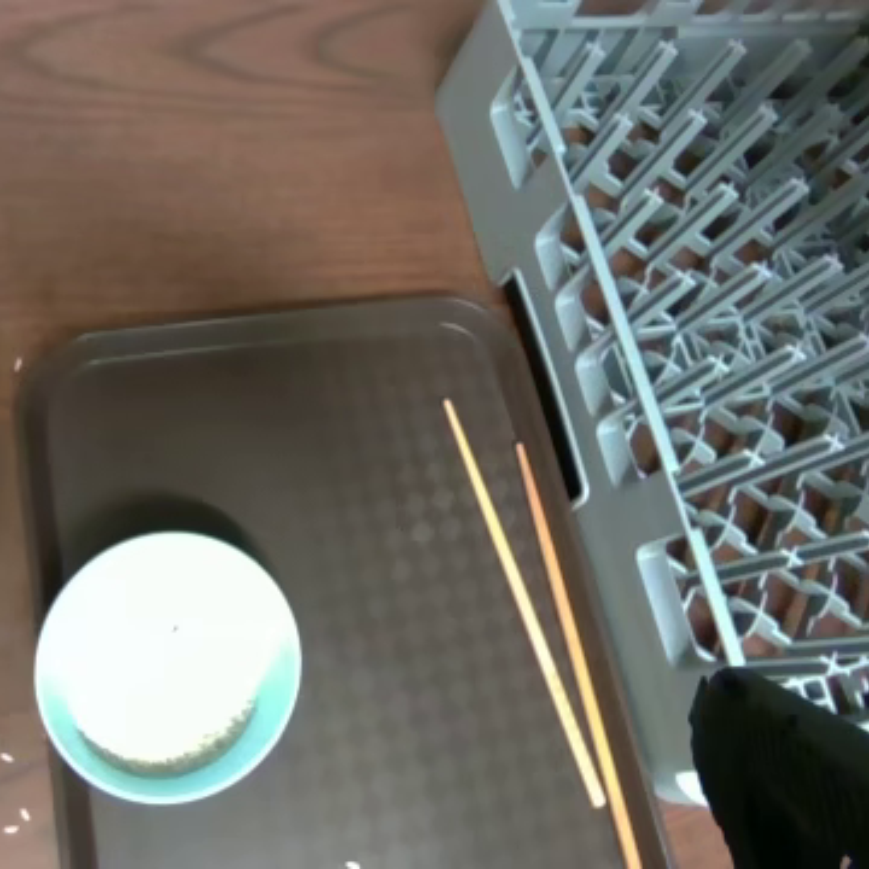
Input: Judging by the image, how wide do you think the bowl @ 102,607 is? Tell me briefly.
Output: 4.7 inches, roughly.
Input: Find the distance between the bowl @ 102,607 and the camera. Tell me briefly.
Output: Looks like 14.9 inches.
